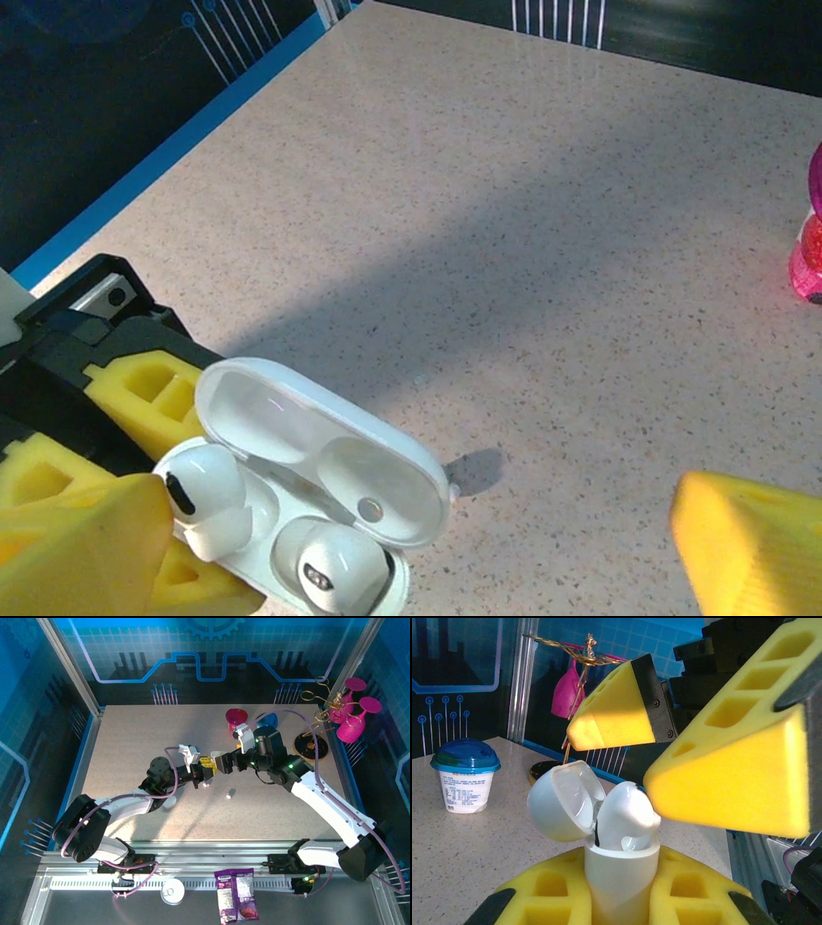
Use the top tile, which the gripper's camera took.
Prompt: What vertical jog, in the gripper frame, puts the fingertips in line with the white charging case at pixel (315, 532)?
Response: Approximately 0.8 centimetres down.

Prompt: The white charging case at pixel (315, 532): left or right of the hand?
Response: Left, I think.

